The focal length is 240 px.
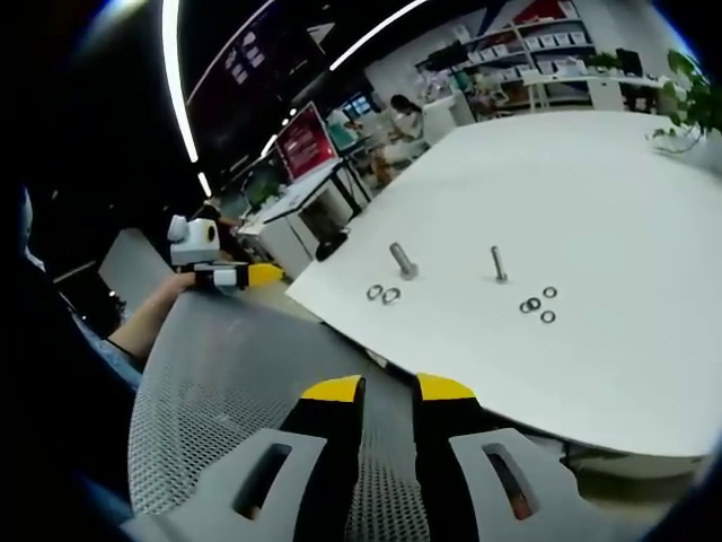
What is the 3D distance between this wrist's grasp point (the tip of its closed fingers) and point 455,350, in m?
0.173

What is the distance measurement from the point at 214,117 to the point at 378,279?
184.66 inches

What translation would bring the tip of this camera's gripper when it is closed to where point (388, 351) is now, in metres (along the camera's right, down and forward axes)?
(0.006, 0.058, 0.197)

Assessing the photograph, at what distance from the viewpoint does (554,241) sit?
0.964 ft

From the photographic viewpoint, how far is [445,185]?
619 millimetres

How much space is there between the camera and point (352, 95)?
3.932 m

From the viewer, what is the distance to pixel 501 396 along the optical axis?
19.9 cm

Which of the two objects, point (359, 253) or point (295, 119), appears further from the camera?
point (295, 119)

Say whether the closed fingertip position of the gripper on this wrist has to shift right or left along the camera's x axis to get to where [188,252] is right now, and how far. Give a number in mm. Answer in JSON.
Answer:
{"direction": "left", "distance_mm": 290}

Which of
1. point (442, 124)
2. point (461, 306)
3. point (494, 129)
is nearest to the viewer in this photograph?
point (461, 306)

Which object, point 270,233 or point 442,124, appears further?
point 442,124

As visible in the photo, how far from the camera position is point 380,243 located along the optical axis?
568 millimetres

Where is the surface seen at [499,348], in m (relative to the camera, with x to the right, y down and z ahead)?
(0.143, 0.089, 0.241)

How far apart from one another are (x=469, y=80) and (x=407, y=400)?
4.728 meters

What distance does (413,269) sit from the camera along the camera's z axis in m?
0.420

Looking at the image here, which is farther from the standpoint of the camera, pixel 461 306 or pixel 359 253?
pixel 359 253

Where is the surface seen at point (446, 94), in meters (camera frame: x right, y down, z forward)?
(1.300, -3.288, 3.405)

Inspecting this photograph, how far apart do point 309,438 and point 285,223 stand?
2.265 metres

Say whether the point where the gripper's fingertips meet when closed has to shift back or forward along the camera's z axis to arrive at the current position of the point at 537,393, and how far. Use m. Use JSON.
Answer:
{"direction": "forward", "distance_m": 0.050}

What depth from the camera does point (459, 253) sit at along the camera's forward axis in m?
0.396

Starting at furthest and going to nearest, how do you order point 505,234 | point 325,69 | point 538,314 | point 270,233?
point 325,69 → point 270,233 → point 505,234 → point 538,314

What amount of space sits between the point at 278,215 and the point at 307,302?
400 millimetres

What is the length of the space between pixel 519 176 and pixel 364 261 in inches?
16.84

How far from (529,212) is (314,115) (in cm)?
74.2

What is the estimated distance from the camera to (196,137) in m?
3.002

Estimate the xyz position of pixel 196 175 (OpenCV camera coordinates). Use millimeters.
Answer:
(-3965, -2118, 3865)

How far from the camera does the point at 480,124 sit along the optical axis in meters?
0.969
